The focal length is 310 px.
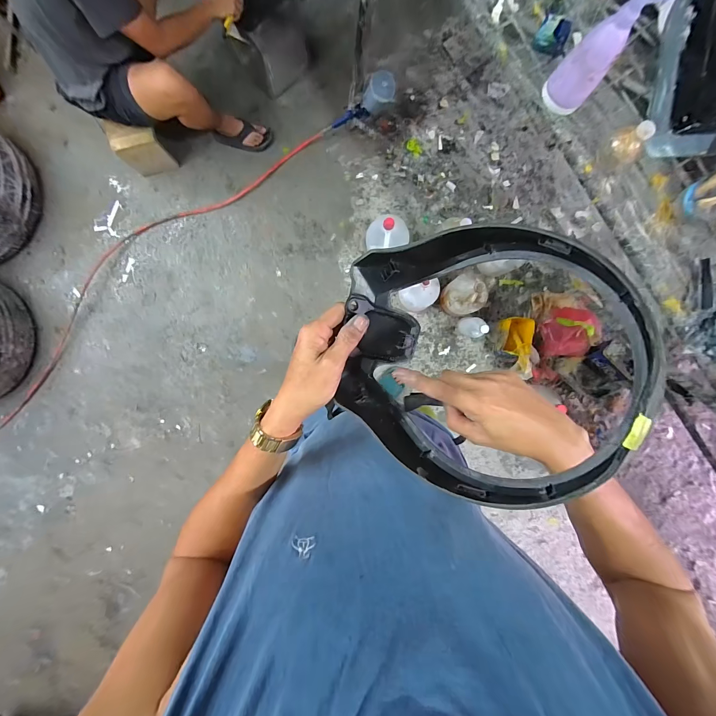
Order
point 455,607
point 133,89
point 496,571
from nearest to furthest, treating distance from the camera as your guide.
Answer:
point 455,607
point 496,571
point 133,89

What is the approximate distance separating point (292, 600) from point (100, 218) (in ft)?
5.715

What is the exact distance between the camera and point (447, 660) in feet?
0.588

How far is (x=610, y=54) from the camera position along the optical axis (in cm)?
53.1

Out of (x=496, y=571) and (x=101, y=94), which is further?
(x=101, y=94)

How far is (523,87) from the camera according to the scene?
25.05 inches

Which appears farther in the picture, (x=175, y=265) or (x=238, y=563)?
(x=175, y=265)

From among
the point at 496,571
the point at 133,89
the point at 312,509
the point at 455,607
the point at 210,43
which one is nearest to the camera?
the point at 455,607

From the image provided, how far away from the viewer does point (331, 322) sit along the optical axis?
0.304 meters

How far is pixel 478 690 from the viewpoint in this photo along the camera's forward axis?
16.9cm

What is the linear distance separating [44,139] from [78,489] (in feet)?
5.002

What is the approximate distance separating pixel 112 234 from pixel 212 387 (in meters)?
0.796

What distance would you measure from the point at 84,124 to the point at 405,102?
4.674ft

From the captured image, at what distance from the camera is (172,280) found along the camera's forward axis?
136.7 centimetres

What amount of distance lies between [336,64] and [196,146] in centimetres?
70.9

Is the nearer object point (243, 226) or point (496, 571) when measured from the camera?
point (496, 571)

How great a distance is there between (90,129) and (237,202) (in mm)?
709

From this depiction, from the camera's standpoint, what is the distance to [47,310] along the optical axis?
1400 mm

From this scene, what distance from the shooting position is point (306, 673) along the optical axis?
0.170 m

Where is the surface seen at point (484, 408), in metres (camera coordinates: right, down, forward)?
(0.123, 0.049, 0.297)

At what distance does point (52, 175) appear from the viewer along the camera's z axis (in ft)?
4.359

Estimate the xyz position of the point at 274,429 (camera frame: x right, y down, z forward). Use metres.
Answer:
(-0.082, 0.071, 0.301)

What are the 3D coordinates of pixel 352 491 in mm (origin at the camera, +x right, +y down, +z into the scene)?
(-5, 132, 302)
